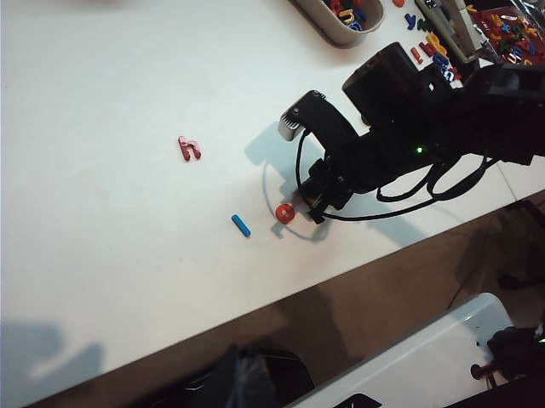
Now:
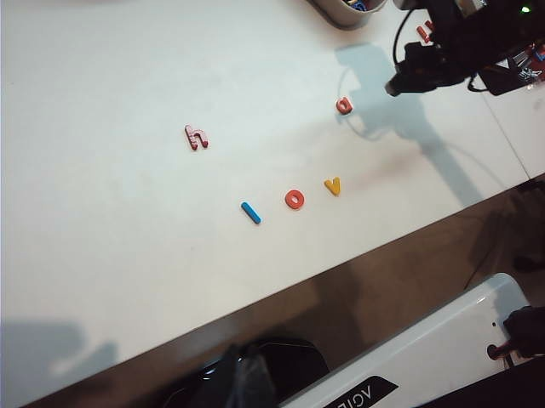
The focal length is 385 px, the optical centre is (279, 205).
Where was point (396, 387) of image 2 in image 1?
[380, 405]
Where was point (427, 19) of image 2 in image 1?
[421, 41]
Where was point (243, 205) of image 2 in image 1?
[234, 217]
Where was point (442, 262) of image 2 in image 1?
[429, 278]
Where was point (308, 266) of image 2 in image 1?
[296, 281]
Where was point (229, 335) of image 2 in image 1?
[214, 346]
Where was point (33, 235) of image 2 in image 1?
[20, 241]
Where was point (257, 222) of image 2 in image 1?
[247, 235]
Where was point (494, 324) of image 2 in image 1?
[478, 343]
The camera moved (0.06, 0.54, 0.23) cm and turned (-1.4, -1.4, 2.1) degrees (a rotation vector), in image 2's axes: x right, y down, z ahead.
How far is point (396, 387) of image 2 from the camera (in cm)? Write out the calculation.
Same point in image 1: (380, 405)
Lens distortion: small
With the camera's turn undone = (380, 405) rotated by (1.4, 1.4, -2.1) degrees = (396, 391)
Disparity in y = 391 − 387 = 4 px, too small to triangulate
Estimated depth ≈ 47.5 cm
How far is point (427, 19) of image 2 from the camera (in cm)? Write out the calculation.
Same point in image 1: (421, 41)
Lens distortion: small
With the camera's turn undone = (421, 41) rotated by (1.4, 1.4, -2.1) degrees = (427, 23)
Disparity in y = 23 − 19 = 4 px, too small to triangulate
Estimated depth ≈ 70.2 cm
